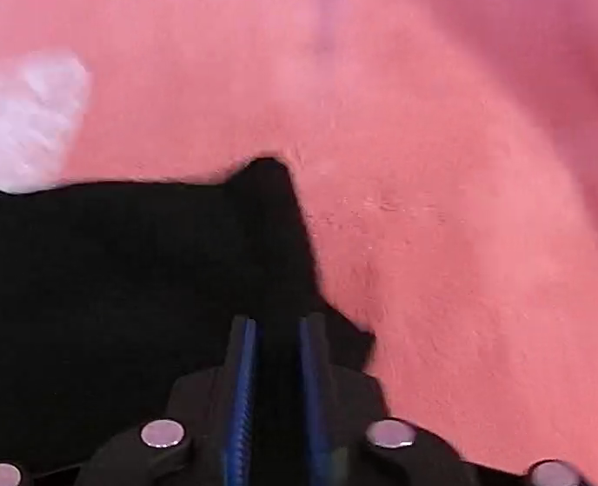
Let me know the depth of the spot at (x=370, y=454).
A. 3.1 inches
B. 2.1 inches
A.
Compare the depth of the spot at (x=488, y=243) and the spot at (x=176, y=32); which is closer to the camera?
A. the spot at (x=488, y=243)
B. the spot at (x=176, y=32)
A.
How far away from the viewer does the spot at (x=341, y=169) sit?
A. 8.0 inches
B. 16.6 inches
A.
Guess how far the spot at (x=275, y=296) is from the lens.
A. 6.2 inches
B. 22.9 inches
C. 11.9 inches
A.
